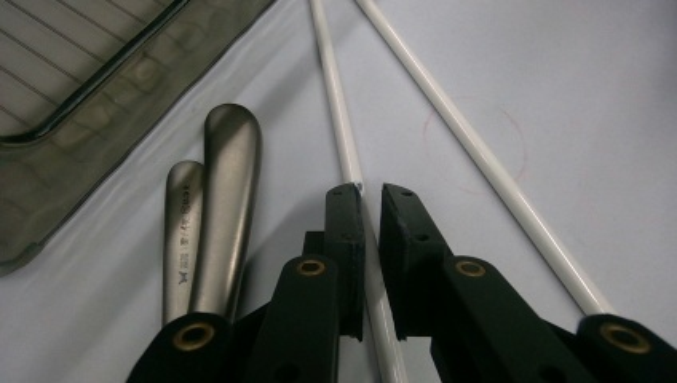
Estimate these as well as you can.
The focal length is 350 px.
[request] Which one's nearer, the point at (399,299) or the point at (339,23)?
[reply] point at (399,299)
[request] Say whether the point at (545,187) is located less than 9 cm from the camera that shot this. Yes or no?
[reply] No.
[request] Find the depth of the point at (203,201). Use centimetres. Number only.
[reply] 10
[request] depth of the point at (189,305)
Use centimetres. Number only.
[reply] 9
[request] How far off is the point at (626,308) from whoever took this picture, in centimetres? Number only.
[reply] 12
